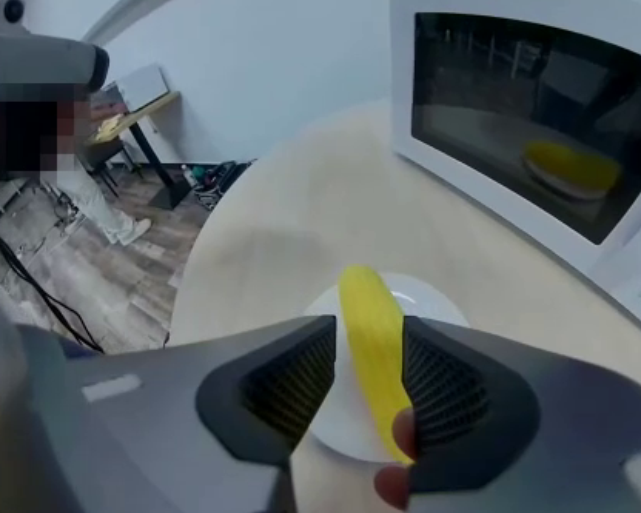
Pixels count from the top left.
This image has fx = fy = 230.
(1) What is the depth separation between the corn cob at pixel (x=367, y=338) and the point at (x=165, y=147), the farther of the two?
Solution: 175.9 cm
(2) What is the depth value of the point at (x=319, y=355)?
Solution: 9.8 cm
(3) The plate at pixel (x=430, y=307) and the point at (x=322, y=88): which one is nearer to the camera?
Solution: the plate at pixel (x=430, y=307)
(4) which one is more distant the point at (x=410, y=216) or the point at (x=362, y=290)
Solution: the point at (x=410, y=216)
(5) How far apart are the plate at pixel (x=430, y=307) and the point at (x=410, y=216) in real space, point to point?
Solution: 12.4 cm
